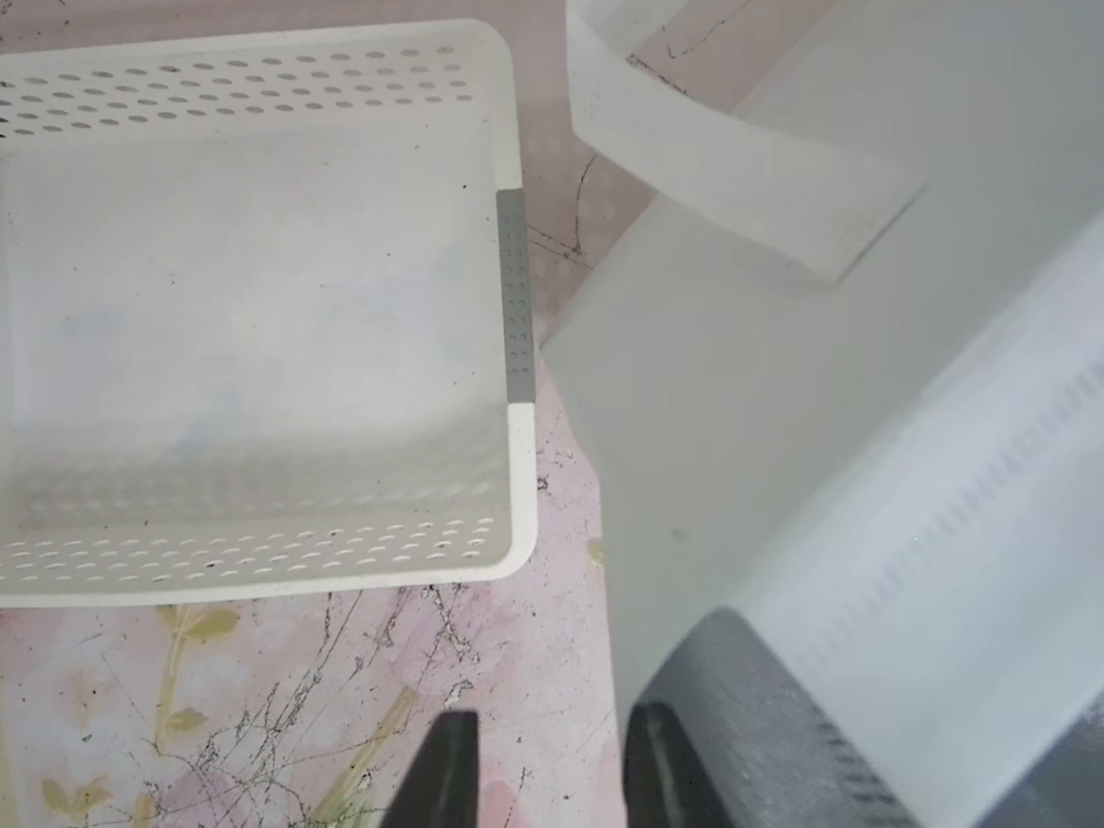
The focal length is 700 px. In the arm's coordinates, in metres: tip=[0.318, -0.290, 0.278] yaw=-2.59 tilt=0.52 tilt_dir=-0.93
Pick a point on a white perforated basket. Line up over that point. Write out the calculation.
White perforated basket: pixel (214, 322)
Where the gripper would land: (578, 483)
Error right in the image ≈ -0.190 m
Error up in the image ≈ 0.078 m
Image right, in the arm's axes = (cos(yaw), sin(yaw)) = (cos(-2.59), sin(-2.59)) = (-0.852, -0.524)
Image up, in the arm's axes = (-sin(yaw), cos(yaw)) = (0.524, -0.852)
Move = error right × image right + error up × image up = -0.190 × (-0.852, -0.524) + 0.078 × (0.524, -0.852) = (0.203, 0.033) m
New position = tip + move = (0.318, -0.290) + (0.203, 0.033) = (0.521, -0.257) m
Length of the move = √(0.203² + 0.033²) = 0.206 m
Lined up already (within 0.02 m)? 0.206 ≥ 0.02, so no
